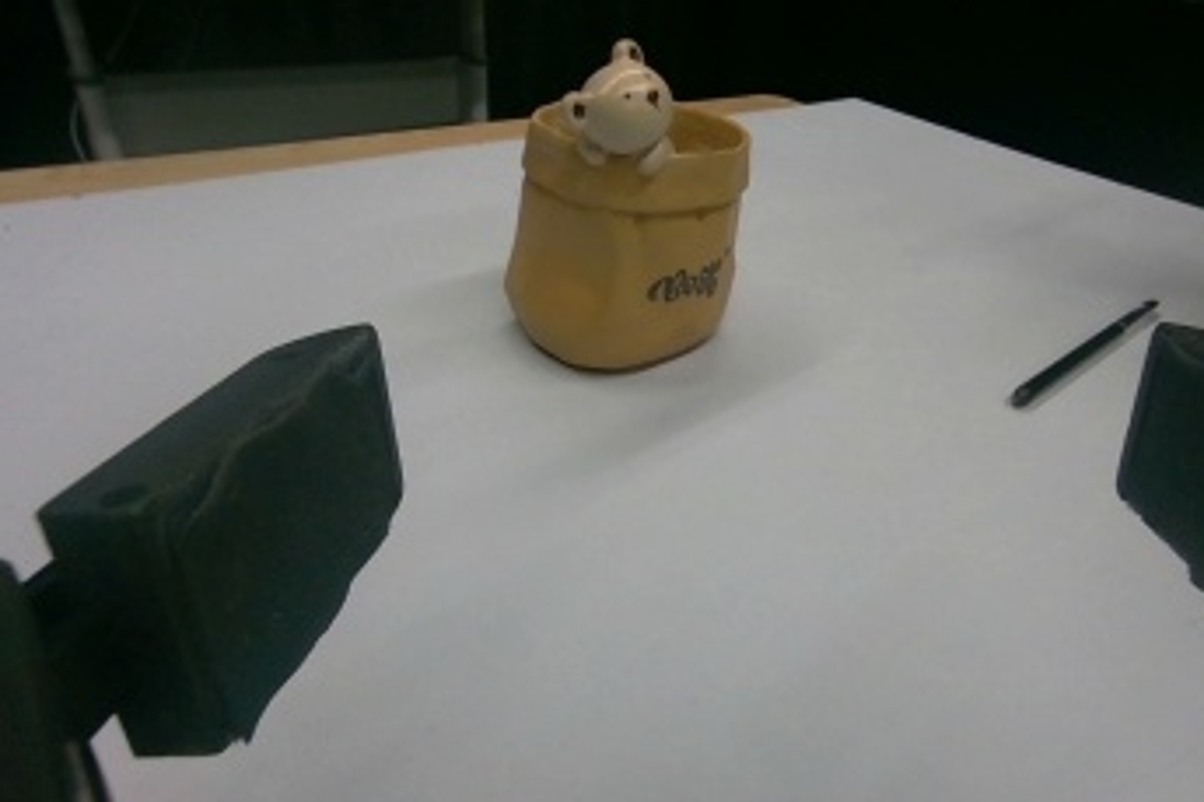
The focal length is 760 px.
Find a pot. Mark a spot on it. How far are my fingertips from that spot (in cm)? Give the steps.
Where the fingertips would meet: at (774, 395), depth ≈ 11.2 cm
Pot: at (624, 239), depth ≈ 24.4 cm
Ahead = object depth − fingertip depth = 24.4 − 11.2 = 13.2 cm
Right of the fingertips ≈ -3.6 cm
Down from the fingertips ≈ -4.8 cm
Total distance = √(ahead² + right² + down²) = √(13.2² + (-3.6)² + (-4.8)²) = 14.5 cm
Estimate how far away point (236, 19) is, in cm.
159.1
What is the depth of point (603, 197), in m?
0.237
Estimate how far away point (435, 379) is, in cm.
25.3
